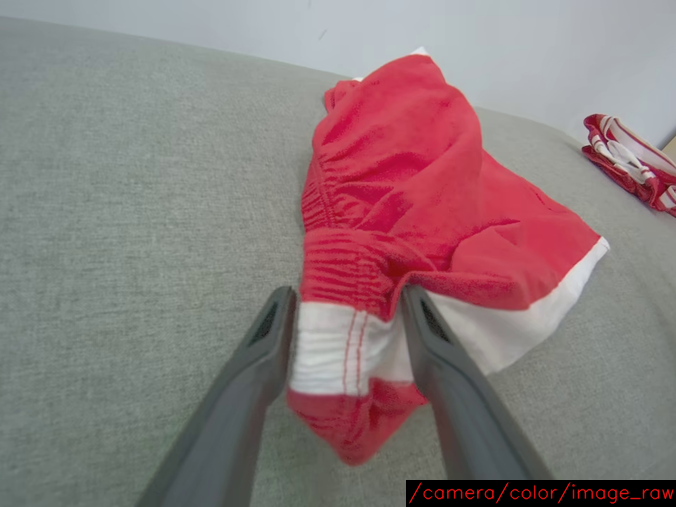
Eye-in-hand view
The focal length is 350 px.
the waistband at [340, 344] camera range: 4 in.
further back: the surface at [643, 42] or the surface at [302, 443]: The surface at [643, 42].
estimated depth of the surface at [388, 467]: 5 in.
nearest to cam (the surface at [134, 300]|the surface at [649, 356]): The surface at [134, 300].
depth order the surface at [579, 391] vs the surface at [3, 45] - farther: The surface at [3, 45].
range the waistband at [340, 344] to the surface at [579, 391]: 6 in.
